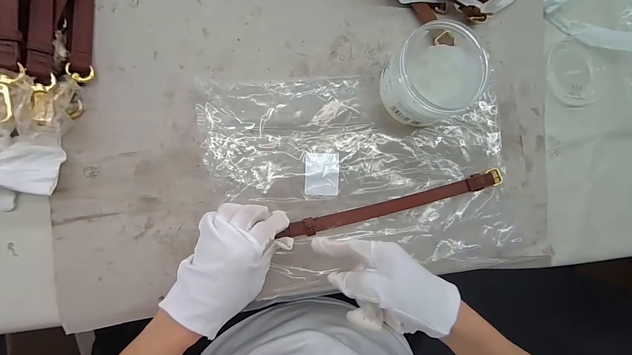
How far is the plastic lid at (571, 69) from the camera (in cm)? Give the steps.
Edge pixels: (571, 40), (571, 107)
Actual size ≈ 9.6 cm
Size in the image = 107 - 40 = 67 px
Focal length ≈ 270 px
Distance = focal length × actual size / size in the image = 270 × 9.6 / 67 = 38.7 cm
